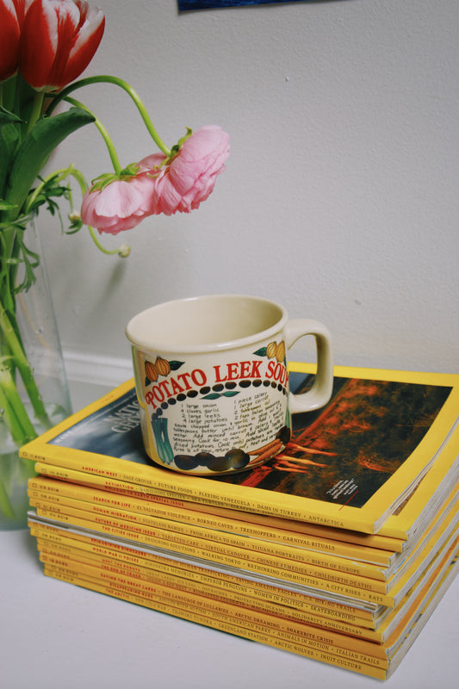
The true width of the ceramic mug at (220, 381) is 11.7 cm.
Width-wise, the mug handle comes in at 3.3 cm.
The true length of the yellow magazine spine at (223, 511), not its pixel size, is 23.9 cm.
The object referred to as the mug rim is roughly 10.2 cm long.
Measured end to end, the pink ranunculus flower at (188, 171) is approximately 7.0 cm.
